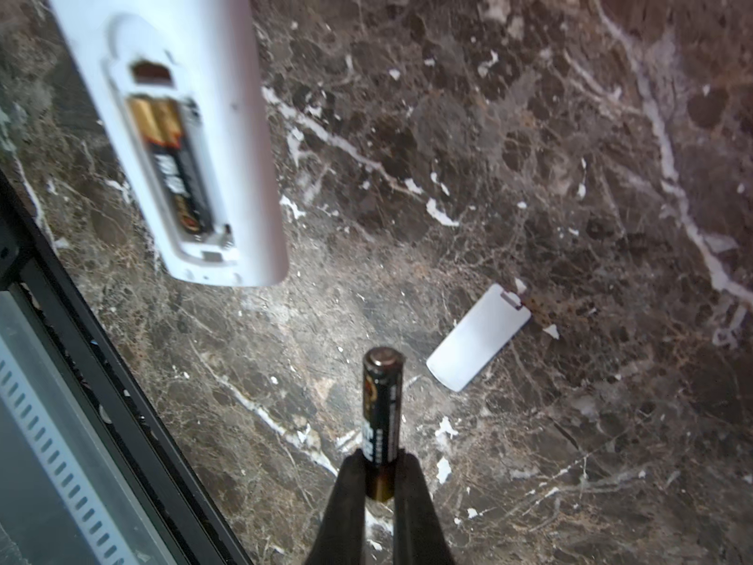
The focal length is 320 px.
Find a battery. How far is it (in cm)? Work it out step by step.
Position in the image: (384, 361)
Opposite edges: (374, 499), (384, 346)
Apparent span = √((384 − 374)² + (499 − 346)²) = 153 px
Actual span ≈ 4.1 cm
Depth = focal length × actual span / apparent span = 320 × 4.1 / 153 = 8.6 cm
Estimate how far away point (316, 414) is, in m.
0.210
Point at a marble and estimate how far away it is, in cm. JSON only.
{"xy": [597, 146], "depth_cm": 16.1}
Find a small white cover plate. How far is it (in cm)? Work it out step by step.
Position in the image: (497, 316)
Opposite edges: (437, 379), (516, 295)
Apparent span = √((516 − 437)² + (379 − 295)²) = 115 px
Actual span ≈ 6.2 cm
Depth = focal length × actual span / apparent span = 320 × 6.2 / 115 = 17.3 cm
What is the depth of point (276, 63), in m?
0.198
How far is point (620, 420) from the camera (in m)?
0.168
